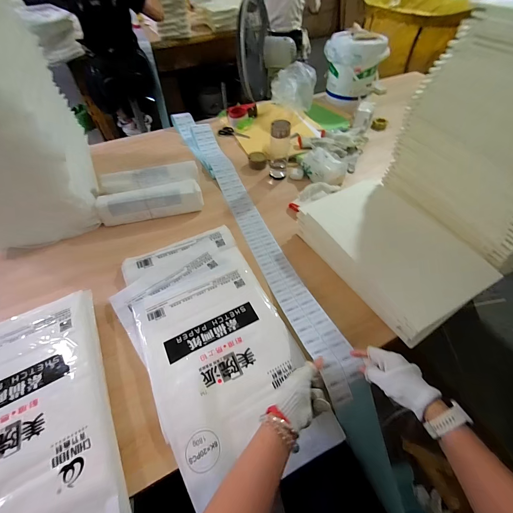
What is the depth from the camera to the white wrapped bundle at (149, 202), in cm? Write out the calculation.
Edges: (97, 213), (202, 194)
True size parallel to the image plane ≈ 32.8 cm
Apparent size = √((202 − 97)² + (213 − 194)²) = 107 px
Focal length ≈ 260 px
Depth = focal length × true size ÷ apparent size = 260 × 32.8 ÷ 107 = 79.7 cm
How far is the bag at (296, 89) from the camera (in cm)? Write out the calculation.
Edges: (296, 61), (296, 111)
True size parallel to the image plane ≈ 22.7 cm
Apparent size = 111 − 61 = 50 px
Depth = focal length × true size ÷ apparent size = 260 × 22.7 ÷ 50 = 118.0 cm
